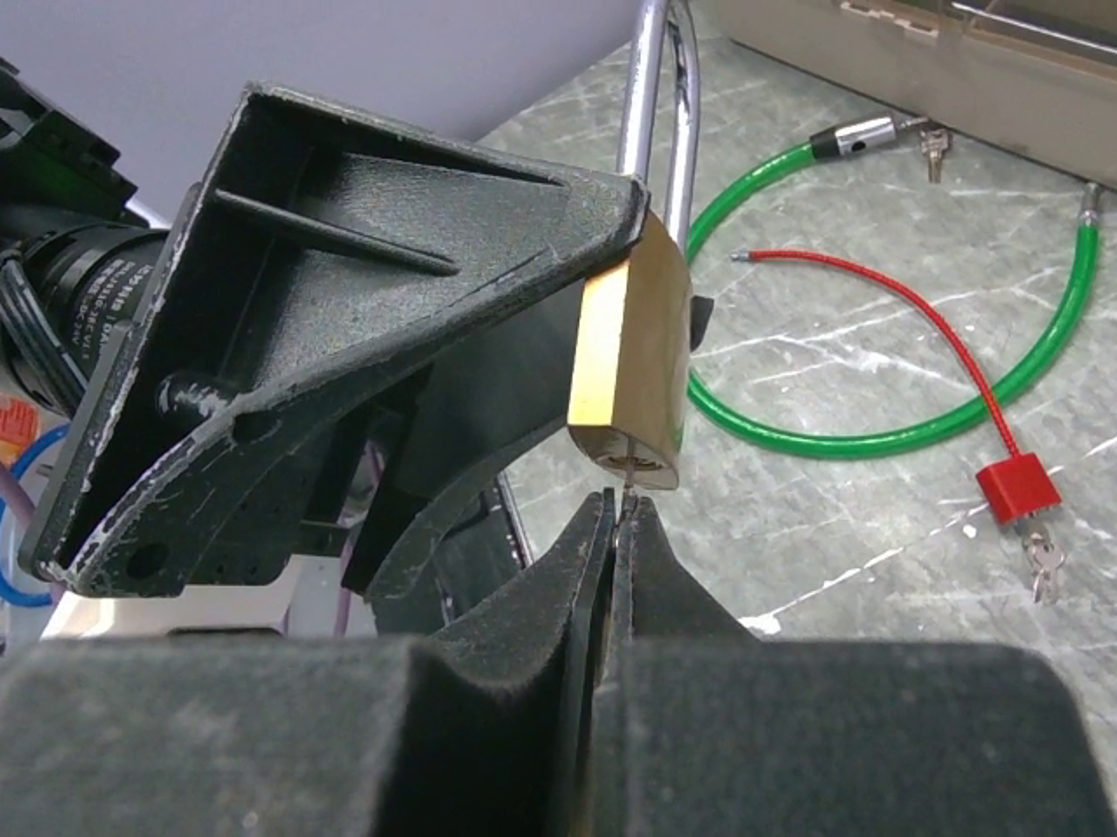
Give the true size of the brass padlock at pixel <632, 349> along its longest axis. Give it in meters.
I'd say 0.052 meters.
